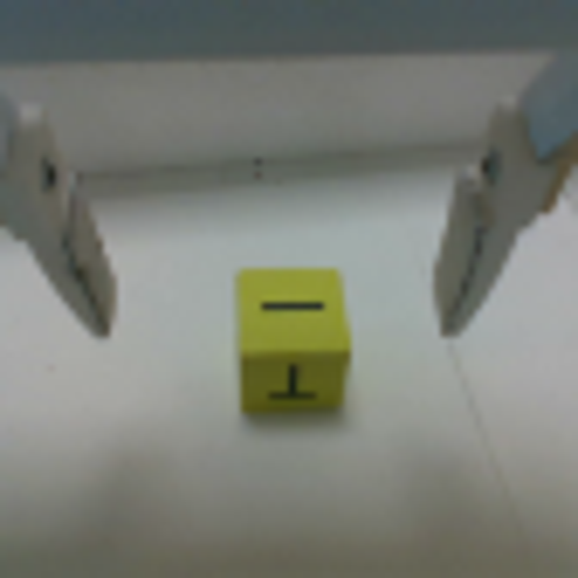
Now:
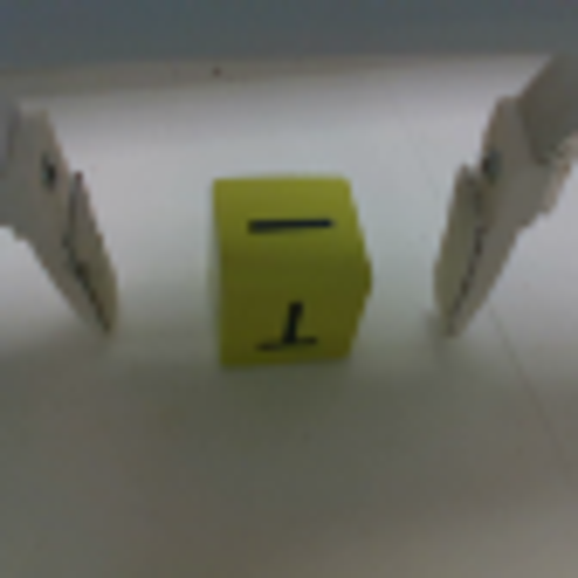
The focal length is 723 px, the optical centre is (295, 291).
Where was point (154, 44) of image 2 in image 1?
[206, 153]
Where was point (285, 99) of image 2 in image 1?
[308, 197]
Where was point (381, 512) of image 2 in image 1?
[356, 530]
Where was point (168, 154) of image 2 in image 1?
[211, 242]
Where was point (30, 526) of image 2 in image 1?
[93, 525]
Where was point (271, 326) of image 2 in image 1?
[277, 382]
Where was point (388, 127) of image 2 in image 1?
[390, 220]
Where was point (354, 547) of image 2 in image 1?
[332, 555]
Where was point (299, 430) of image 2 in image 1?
[297, 463]
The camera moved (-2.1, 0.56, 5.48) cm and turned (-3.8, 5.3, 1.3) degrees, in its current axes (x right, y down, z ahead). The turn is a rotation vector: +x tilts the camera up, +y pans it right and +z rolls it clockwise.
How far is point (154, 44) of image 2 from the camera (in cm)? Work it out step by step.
In image 1: (206, 153)
Lens distortion: small
With the camera's turn undone = (206, 153) rotated by (3.8, -5.3, -1.3) degrees = (131, 103)
Parallax in y = 103 - 44 = 59 px
Pixels from centre = 103 - 291 = -188 px
Depth = (focal length · move down - pixels from centre · move ahead) / parallax = (723 · 0.56 - (-188) · 5.48) / 59 = (404.88 - (-1030.24)) / 59 = 1435.12 / 59 = 24.3 cm
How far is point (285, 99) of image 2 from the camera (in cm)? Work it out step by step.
In image 1: (308, 197)
Lens distortion: small
With the camera's turn undone = (308, 197) rotated by (3.8, -5.3, -1.3) degrees = (238, 148)
Parallax in y = 148 - 99 = 49 px
Pixels from centre = 148 - 291 = -143 px
Depth = (focal length · move down - pixels from centre · move ahead) / parallax = (723 · 0.56 - (-143) · 5.48) / 49 = (404.88 - (-783.64)) / 49 = 1188.52 / 49 = 24.3 cm
